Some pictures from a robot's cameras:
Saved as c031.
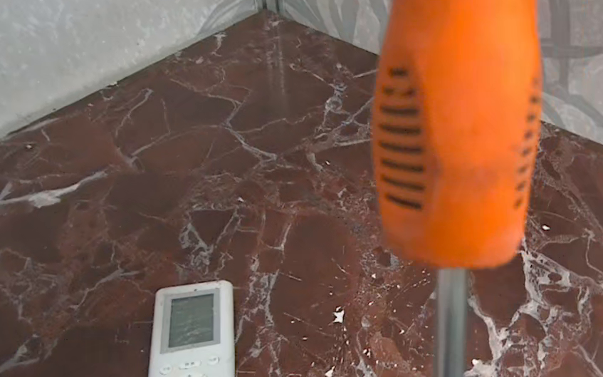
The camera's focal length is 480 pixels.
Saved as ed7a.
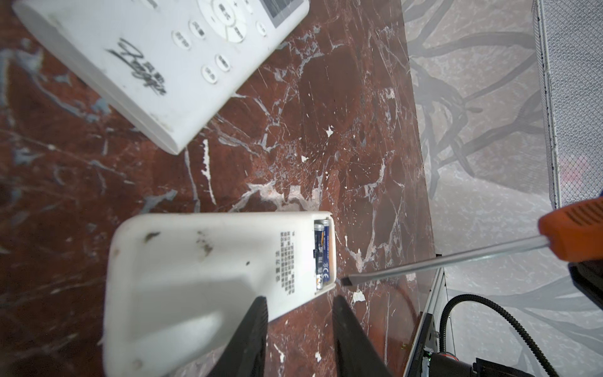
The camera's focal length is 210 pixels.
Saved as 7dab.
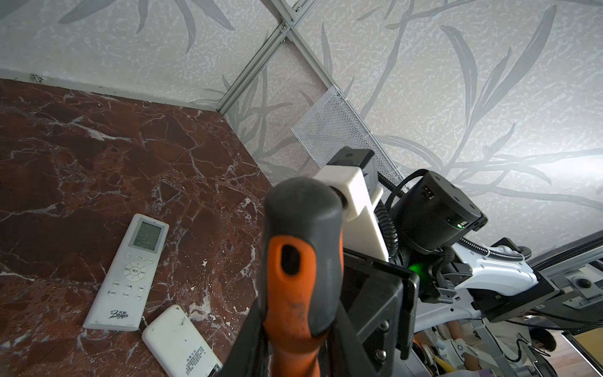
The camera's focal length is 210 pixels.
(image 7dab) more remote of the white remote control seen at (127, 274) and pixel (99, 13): Pixel (99, 13)
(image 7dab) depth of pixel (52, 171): 30.7 centimetres
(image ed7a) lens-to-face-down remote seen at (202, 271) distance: 8.3 centimetres
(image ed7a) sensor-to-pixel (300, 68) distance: 17.7 centimetres
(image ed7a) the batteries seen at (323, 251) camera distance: 14.1 centimetres
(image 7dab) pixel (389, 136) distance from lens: 69.0 centimetres
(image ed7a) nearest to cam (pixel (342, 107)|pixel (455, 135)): Pixel (342, 107)
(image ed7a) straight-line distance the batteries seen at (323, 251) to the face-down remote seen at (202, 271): 7.9 centimetres
